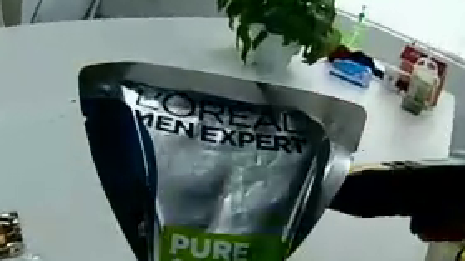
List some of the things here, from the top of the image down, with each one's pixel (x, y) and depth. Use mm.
1. red paper bag: [411, 54]; 1246 mm
2. blue tissue pack: [352, 72]; 1172 mm

